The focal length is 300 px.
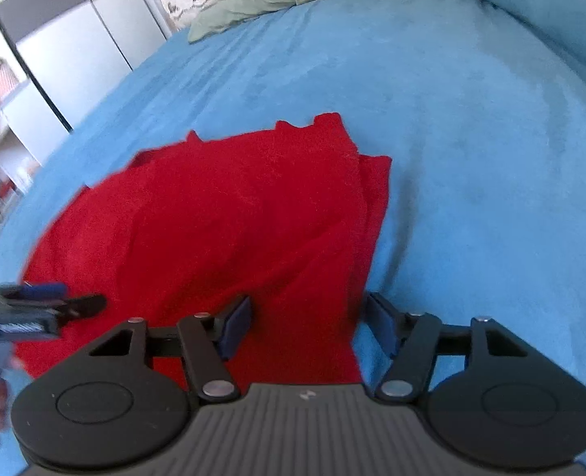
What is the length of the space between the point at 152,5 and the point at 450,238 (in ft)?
5.806

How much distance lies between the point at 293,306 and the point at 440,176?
121 mm

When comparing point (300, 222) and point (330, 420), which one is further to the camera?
point (300, 222)

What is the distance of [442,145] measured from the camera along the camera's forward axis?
188mm

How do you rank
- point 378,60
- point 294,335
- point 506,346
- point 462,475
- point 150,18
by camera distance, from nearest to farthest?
point 462,475 < point 506,346 < point 294,335 < point 378,60 < point 150,18

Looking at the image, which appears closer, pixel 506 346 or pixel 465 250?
pixel 506 346

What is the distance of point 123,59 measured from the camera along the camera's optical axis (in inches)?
41.37

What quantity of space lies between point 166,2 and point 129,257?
1.517 meters

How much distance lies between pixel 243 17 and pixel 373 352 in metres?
1.017

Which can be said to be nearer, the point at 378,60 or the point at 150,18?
the point at 378,60

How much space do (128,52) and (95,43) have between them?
0.664 feet

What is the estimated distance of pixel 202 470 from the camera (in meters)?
0.037

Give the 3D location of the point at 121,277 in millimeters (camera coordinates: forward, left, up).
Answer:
(189, 121, -28)

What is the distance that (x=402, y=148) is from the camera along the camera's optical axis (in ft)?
0.662

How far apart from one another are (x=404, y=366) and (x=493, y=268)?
0.092 m

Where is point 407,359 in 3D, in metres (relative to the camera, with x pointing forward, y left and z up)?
(0.067, -0.028, -0.030)

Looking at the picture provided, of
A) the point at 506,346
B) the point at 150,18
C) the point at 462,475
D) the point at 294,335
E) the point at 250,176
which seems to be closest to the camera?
the point at 462,475

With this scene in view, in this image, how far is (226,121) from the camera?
1.126 feet

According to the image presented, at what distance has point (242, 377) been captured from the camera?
0.405 feet

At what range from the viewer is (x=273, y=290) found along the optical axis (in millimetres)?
145

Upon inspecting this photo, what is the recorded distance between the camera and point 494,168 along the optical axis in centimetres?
15.6

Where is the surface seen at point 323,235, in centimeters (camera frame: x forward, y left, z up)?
(15.1, -1.5, 0.1)

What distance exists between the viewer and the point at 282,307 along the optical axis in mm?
136
